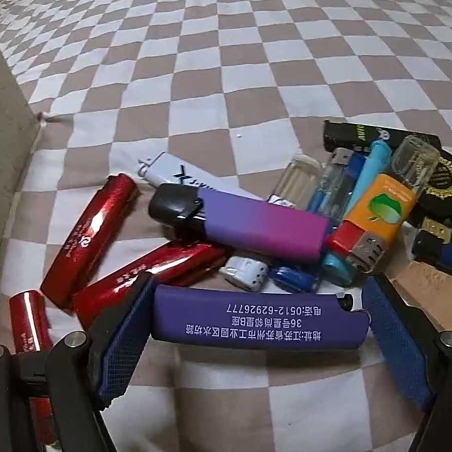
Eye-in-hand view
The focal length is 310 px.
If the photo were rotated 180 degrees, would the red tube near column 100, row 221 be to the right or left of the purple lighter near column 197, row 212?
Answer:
right
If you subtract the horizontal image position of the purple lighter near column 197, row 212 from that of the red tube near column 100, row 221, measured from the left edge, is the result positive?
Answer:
no
